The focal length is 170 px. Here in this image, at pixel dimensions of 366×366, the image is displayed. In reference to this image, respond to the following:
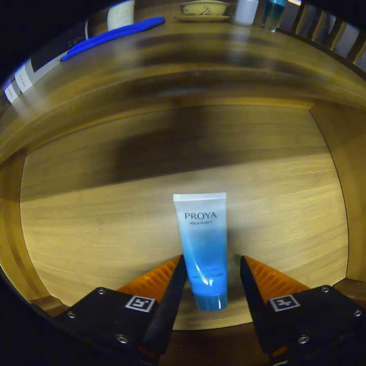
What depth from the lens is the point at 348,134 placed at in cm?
10.8

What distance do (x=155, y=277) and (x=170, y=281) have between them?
0.013 m

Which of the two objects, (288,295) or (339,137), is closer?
(288,295)

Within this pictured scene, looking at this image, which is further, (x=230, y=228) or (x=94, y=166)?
(x=94, y=166)

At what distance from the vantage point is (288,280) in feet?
0.255

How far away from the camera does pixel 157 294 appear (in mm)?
81

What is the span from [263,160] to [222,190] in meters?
0.055

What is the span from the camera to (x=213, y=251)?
0.365 ft

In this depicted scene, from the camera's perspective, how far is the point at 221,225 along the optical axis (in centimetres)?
11.5

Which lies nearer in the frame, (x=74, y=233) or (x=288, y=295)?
(x=288, y=295)

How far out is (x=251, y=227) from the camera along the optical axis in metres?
0.138

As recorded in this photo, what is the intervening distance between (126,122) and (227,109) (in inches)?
4.45

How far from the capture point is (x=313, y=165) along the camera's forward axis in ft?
0.470

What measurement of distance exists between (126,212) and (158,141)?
84 millimetres

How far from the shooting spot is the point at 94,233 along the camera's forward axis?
14.7cm

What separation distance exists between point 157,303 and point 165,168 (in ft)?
0.411

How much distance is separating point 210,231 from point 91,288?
0.558ft

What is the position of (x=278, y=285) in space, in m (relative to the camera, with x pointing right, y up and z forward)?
(0.059, -0.078, 0.076)

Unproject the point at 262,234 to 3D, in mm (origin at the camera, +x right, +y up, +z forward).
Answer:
(73, -55, 135)

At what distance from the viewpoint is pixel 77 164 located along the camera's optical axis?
0.166 meters

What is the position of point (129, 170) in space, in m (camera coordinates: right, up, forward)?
(-0.052, 0.014, 0.157)
